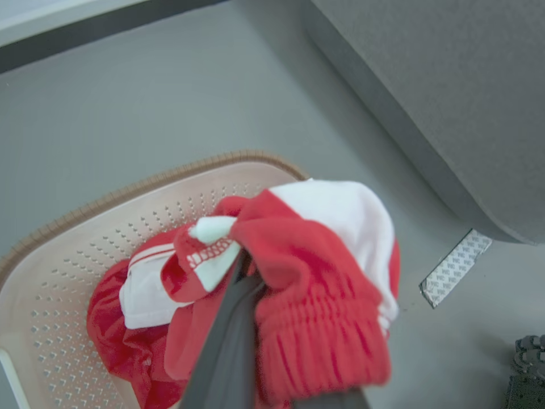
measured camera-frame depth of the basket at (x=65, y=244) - 22.7 centimetres
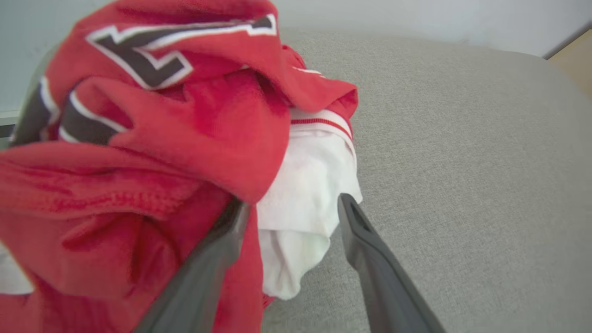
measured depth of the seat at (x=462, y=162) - 21.3 centimetres
